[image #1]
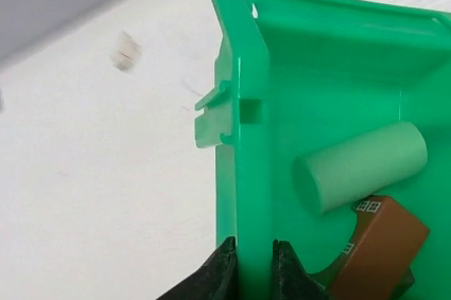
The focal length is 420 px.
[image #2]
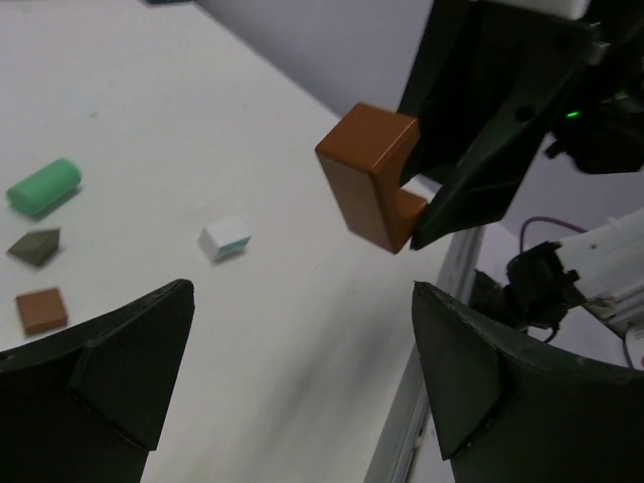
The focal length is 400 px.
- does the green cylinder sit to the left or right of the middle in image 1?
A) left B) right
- B)
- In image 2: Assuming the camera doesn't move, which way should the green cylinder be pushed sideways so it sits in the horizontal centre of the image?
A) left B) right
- B)
